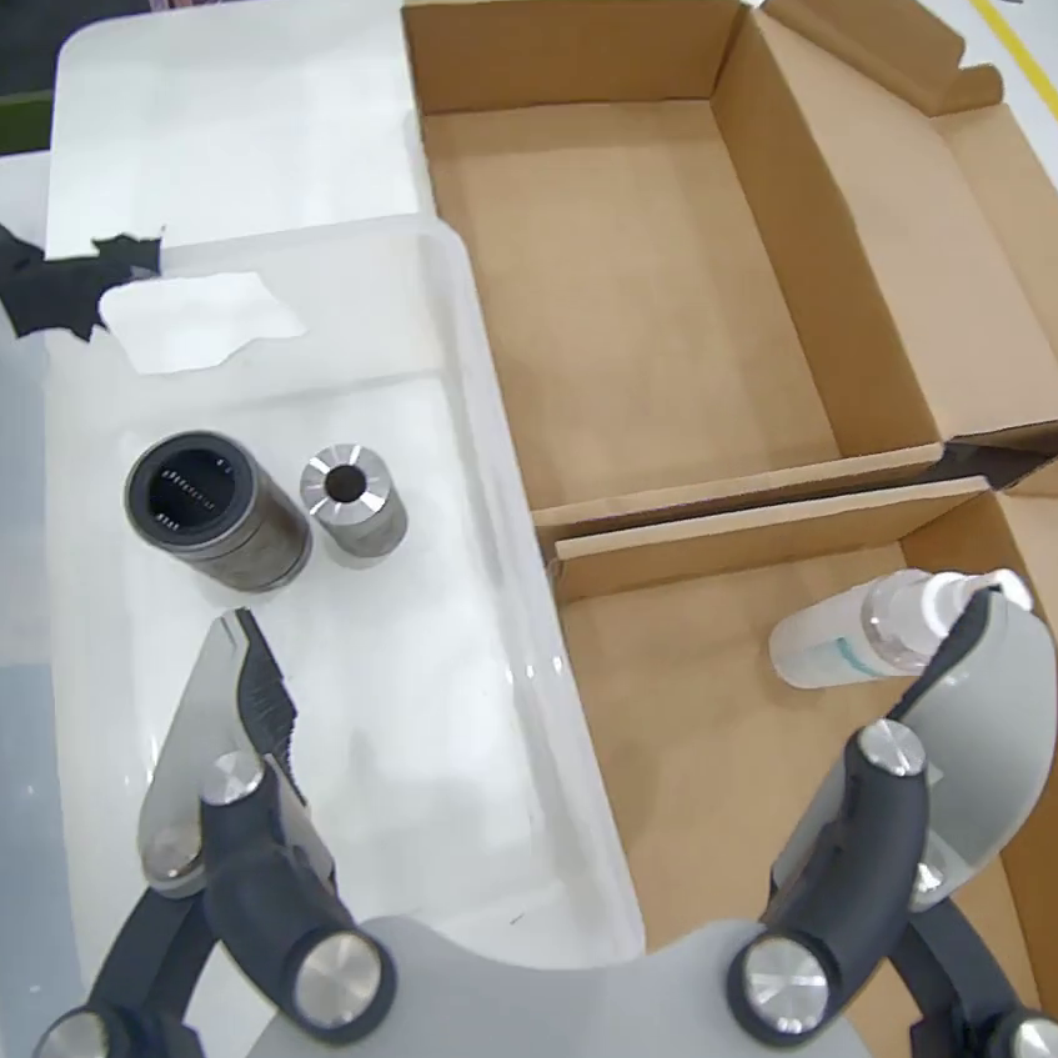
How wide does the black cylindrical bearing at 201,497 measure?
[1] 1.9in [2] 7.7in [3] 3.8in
1

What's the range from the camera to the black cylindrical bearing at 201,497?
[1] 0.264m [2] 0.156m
1

